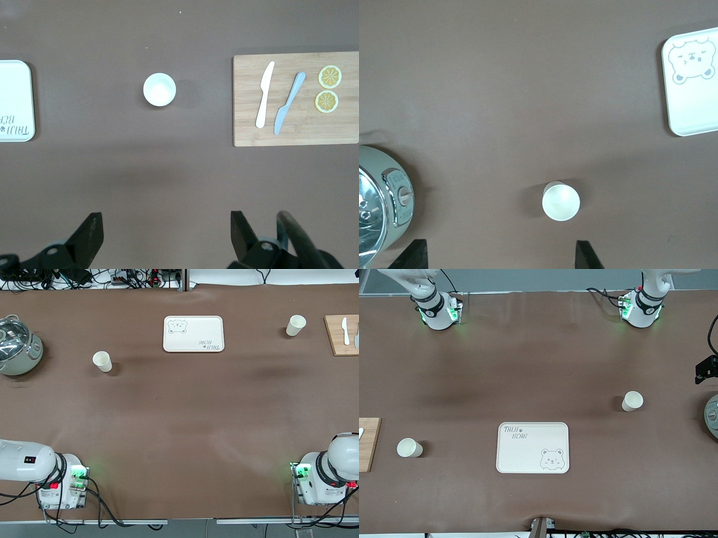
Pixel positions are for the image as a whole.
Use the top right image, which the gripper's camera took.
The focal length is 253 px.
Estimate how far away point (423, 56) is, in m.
0.565
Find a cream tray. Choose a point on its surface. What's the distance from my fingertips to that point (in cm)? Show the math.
Where the fingertips would meet: at (501, 253), depth ≈ 16.4 cm
Cream tray: at (698, 104), depth ≈ 56.5 cm
Ahead = object depth - fingertip depth = 56.5 - 16.4 = 40.1 cm
Right of the fingertips ≈ 42.0 cm
Down from the fingertips ≈ -18.6 cm
Total distance = √(ahead² + right² + down²) = √(40.1² + 42.0² + (-18.6)²) = 61.0 cm
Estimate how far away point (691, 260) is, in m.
0.613
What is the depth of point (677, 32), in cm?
55.0
